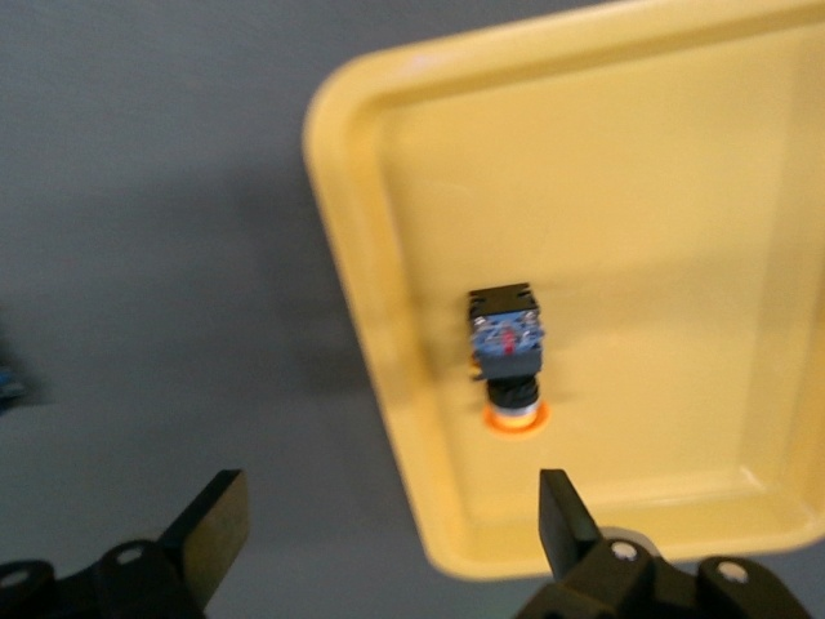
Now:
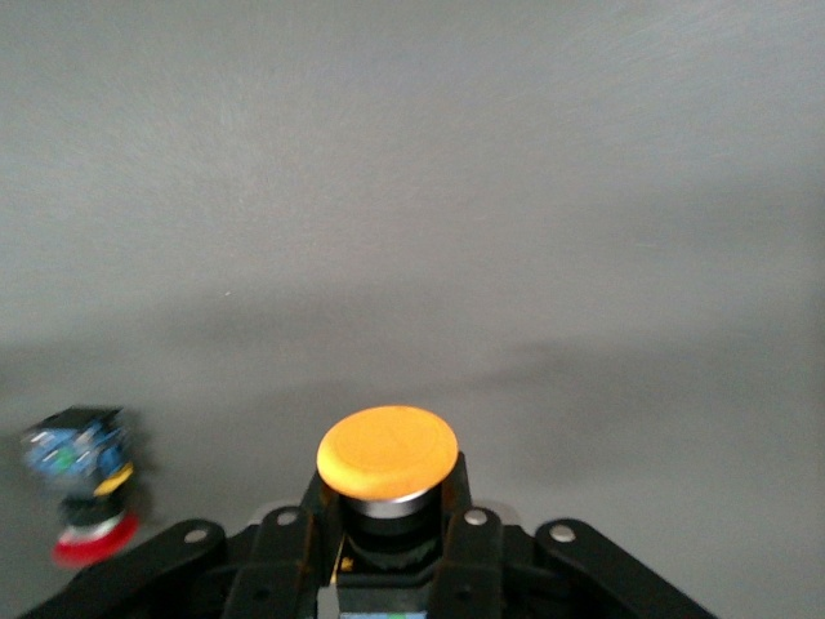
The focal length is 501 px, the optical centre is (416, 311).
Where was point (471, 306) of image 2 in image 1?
out of view
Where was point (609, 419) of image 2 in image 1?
[113, 338]
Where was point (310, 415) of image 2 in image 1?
out of view
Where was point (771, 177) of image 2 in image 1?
[166, 127]
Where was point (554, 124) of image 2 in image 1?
out of view
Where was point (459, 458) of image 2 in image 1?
on the gripper
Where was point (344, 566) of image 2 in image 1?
moved
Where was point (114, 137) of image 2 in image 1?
out of view
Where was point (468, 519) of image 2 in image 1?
on the gripper
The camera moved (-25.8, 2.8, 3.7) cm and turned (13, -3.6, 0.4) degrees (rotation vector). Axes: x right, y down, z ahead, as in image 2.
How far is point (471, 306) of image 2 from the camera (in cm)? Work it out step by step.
Same point in image 1: out of view, so can't triangulate
Estimated depth ≈ 24.4 cm
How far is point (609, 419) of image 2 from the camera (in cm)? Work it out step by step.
Same point in image 1: (113, 338)
Lens distortion: small
With the camera's turn undone = (113, 338) rotated by (-13, 3.6, -0.4) degrees = (144, 454)
Shift in x = 144 - 609 = -465 px
Pixels from centre = 144 - 416 = -272 px
Depth = (focal length × move right - pixels from centre × move ahead) / shift = (501 × (-25.8) - (-272) × 3.7) / (-465) = (-12925.8 - (-1006.4)) / (-465) = -11919.4 / (-465) = 25.6 cm
